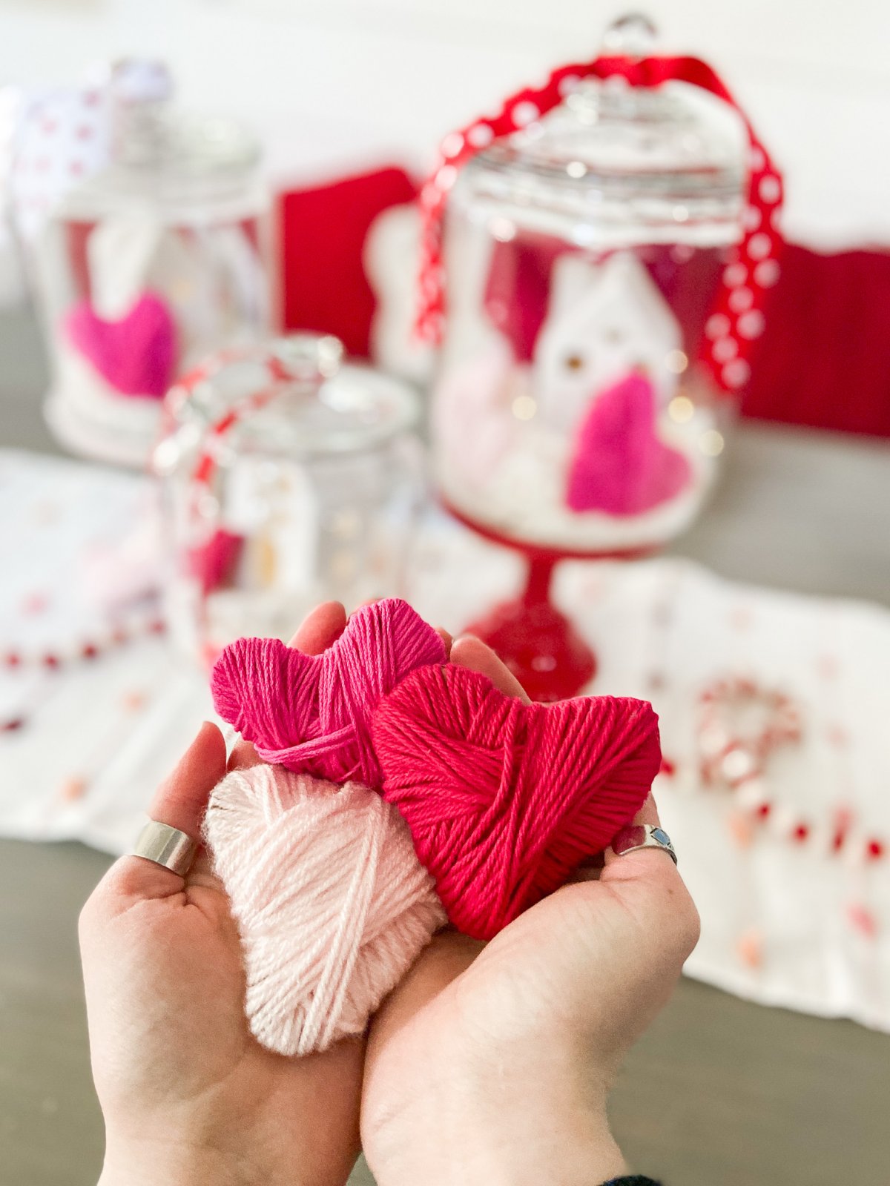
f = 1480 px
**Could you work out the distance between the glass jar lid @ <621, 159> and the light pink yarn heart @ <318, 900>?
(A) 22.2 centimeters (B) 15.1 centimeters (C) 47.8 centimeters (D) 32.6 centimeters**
(D) 32.6 centimeters

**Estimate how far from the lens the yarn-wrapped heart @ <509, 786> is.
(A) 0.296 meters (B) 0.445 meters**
(B) 0.445 meters

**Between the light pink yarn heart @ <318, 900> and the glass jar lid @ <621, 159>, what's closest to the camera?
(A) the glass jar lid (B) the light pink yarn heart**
(B) the light pink yarn heart

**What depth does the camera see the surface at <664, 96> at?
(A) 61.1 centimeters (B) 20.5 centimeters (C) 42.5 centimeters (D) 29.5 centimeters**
(A) 61.1 centimeters

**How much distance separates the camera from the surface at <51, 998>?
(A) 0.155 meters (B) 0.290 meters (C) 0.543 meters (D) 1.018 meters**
(C) 0.543 meters

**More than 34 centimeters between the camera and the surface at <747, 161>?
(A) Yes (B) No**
(A) Yes

